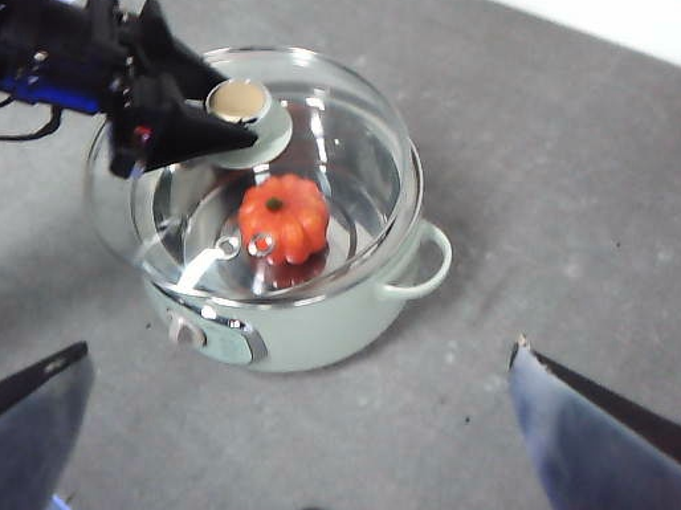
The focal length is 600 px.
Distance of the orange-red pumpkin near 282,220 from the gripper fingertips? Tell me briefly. That's about 0.363 metres.
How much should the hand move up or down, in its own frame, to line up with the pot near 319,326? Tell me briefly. Move 0.148 metres down.
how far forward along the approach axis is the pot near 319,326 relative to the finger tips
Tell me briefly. About 0.279 metres.
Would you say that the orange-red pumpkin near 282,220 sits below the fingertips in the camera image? No.
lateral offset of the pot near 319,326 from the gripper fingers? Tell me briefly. I'd say 0.013 metres right.
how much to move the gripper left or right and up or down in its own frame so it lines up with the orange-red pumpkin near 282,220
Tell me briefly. Go 0.016 metres left and 0.089 metres down.
